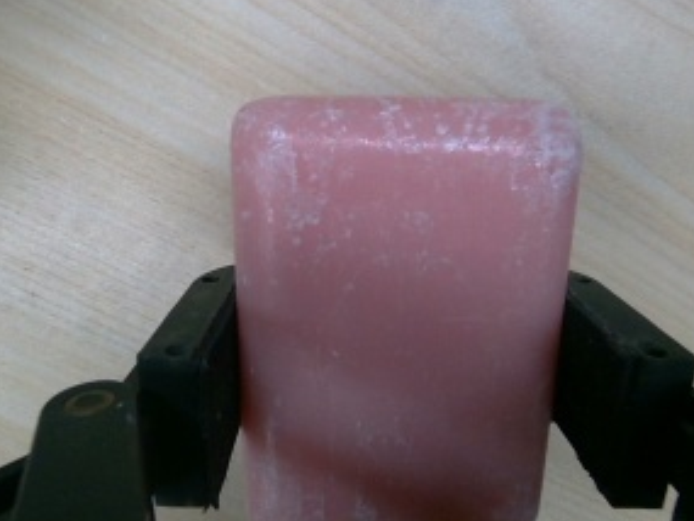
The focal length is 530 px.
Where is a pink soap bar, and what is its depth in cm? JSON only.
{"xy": [405, 193], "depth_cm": 7.5}
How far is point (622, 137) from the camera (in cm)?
12.2
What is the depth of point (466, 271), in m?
0.078
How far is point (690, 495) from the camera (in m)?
0.069
